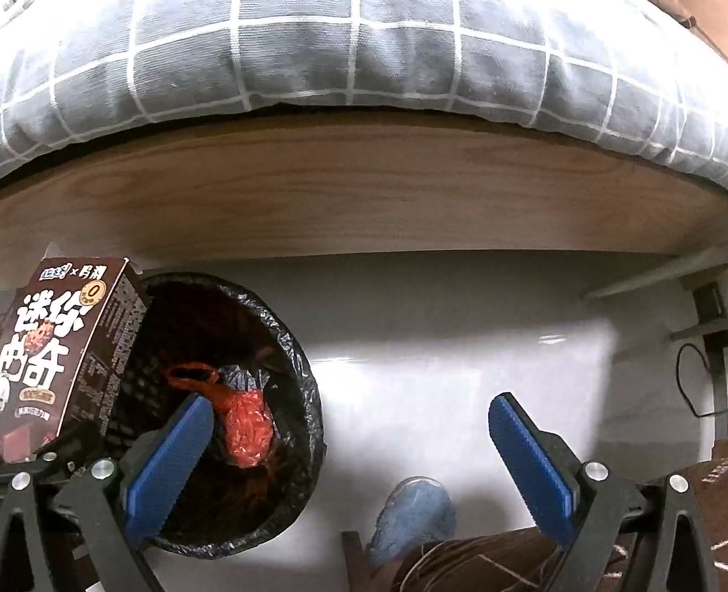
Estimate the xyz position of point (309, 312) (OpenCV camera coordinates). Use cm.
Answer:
(-9.1, 2.7, 56.3)

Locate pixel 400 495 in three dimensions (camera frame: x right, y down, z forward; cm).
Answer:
(5.8, 31.0, 46.8)

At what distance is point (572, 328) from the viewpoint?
60.3 cm

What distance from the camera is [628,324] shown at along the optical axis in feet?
2.043

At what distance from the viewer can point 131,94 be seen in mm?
105

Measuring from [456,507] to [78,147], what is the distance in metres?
0.668

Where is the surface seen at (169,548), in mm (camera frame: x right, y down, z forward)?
(-180, 235, 215)

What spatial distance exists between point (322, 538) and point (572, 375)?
1.809 ft

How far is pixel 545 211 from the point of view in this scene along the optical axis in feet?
0.896

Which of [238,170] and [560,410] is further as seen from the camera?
[560,410]

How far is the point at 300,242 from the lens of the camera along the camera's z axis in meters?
0.297

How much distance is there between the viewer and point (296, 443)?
27.2cm

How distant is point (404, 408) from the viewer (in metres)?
0.531

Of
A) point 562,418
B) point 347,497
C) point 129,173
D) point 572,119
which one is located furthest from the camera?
point 562,418

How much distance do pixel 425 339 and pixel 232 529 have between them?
1.363 feet

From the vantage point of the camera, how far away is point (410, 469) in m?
0.503

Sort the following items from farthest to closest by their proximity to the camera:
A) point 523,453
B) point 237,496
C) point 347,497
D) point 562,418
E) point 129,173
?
point 562,418, point 347,497, point 237,496, point 129,173, point 523,453

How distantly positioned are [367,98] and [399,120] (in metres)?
0.037

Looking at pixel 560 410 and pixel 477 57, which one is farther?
pixel 560 410

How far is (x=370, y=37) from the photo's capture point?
11.3 centimetres

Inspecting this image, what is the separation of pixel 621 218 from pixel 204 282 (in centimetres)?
43.4

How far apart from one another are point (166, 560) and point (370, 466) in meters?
0.433

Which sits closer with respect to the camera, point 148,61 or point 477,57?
point 148,61
